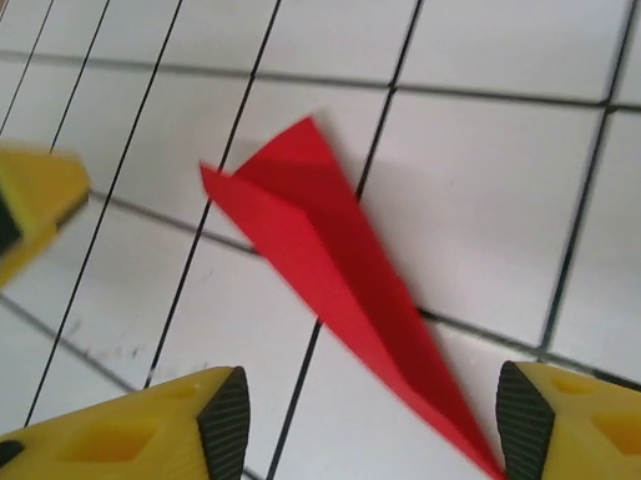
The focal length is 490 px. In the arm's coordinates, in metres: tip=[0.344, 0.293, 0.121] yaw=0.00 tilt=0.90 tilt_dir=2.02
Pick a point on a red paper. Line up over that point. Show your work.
Red paper: pixel (289, 197)
Spot straight below the gripper: (517, 379)
Error right in the image ~ -0.102 m
Error up in the image ~ 0.089 m
Image right, in the arm's axes = (cos(yaw), sin(yaw)) = (cos(0.00), sin(0.00)) = (1.000, 0.000)
Image up, in the arm's axes = (-sin(yaw), cos(yaw)) = (0.000, 1.000)
Move = error right * image right + error up * image up = -0.102 * (1.000, 0.000) + 0.089 * (0.000, 1.000) = (-0.102, 0.089) m
New position = tip + move = (0.344, 0.293) + (-0.102, 0.089) = (0.242, 0.382) m
Length of the move = sqrt((-0.102)**2 + 0.089**2) = 0.135 m
Lined up before moving (within 0.02 m)? 0.135 >= 0.02, so no
